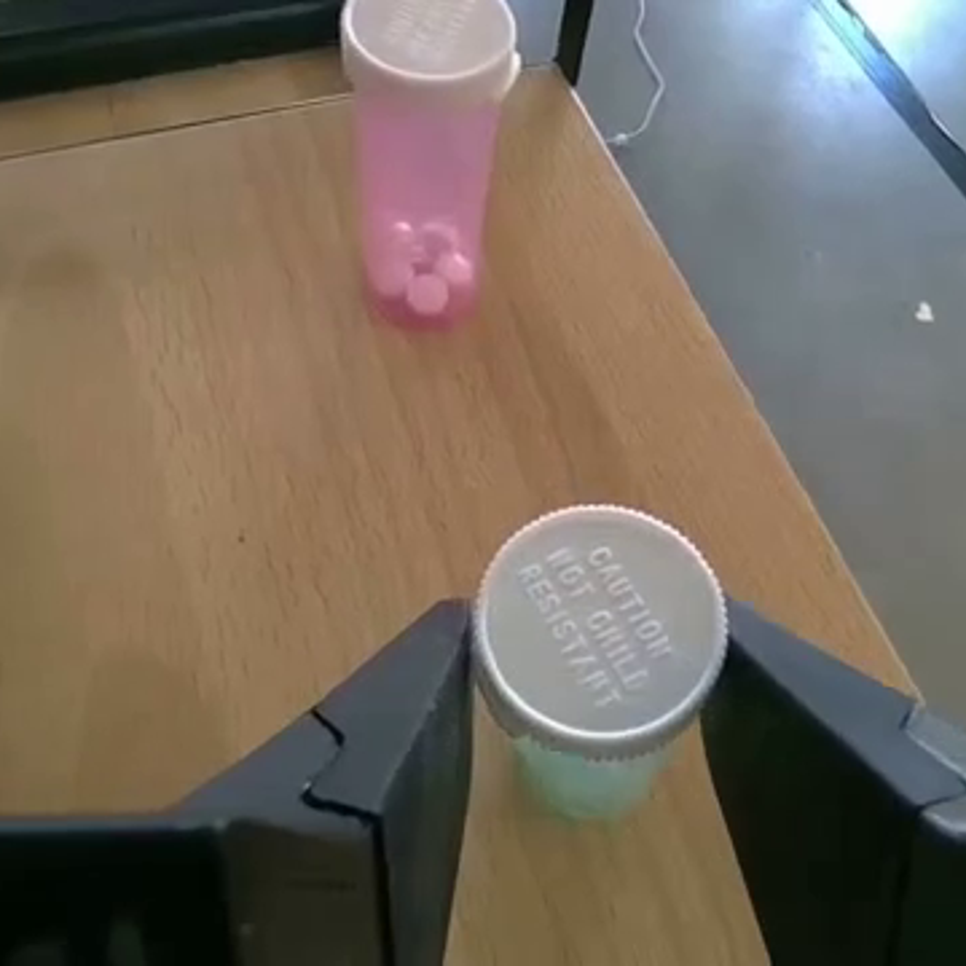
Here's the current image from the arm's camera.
If the pink bottle at pixel (427, 49) is pushed straight away from the white cap at pixel (599, 618), which way does the pink bottle at pixel (427, 49) slide in the image, right or left? -> left
Which direction, left or right as seen by the camera, moves the pink bottle at pixel (427, 49) horizontally farther from the white cap at pixel (599, 618)? -> left
With a dark bar growing down from the image's top, would the white cap at pixel (599, 618) stay uncovered longer than the pink bottle at pixel (427, 49)? -> yes
